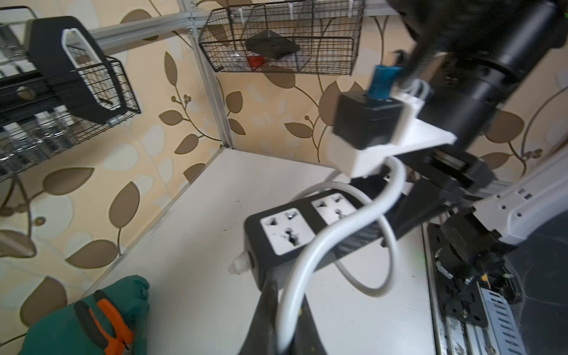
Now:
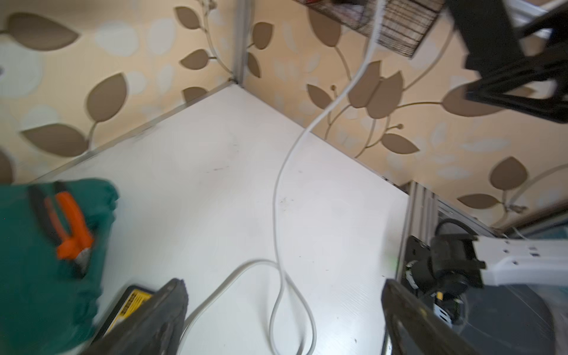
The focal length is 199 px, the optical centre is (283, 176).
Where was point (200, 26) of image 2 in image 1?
[183, 118]
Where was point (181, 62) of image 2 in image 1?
[176, 152]
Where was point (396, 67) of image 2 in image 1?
[351, 80]
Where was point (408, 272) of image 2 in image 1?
[438, 262]
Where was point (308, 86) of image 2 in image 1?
[286, 125]
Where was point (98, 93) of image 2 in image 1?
[116, 205]
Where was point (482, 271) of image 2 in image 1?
[500, 239]
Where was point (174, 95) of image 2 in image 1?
[178, 180]
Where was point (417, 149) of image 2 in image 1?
hidden
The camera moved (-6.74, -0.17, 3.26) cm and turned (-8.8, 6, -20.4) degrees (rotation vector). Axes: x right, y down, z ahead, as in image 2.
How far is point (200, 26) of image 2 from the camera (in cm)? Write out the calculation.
Match in image 1: (183, 118)
Lens distortion: small, but non-square pixels can throw off triangulation
Estimated depth ~ 54.5 cm
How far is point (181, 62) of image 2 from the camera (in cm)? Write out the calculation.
Match in image 1: (176, 152)
Lens distortion: small, but non-square pixels can throw off triangulation
Estimated depth ~ 55.1 cm
